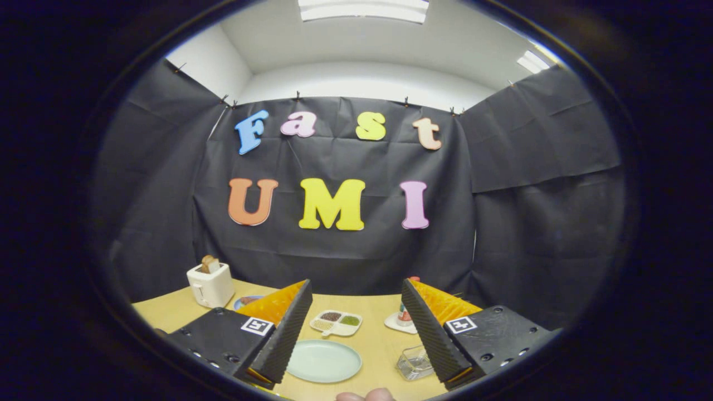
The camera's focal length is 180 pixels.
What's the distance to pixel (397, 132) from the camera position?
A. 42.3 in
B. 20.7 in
A

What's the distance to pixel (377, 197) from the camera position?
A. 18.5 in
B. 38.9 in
B

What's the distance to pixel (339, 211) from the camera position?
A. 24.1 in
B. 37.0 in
B

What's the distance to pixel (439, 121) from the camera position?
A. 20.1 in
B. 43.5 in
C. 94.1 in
B

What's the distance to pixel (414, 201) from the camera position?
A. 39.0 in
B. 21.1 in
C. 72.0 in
A

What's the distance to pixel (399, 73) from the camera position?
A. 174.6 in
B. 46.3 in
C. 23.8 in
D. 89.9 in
B

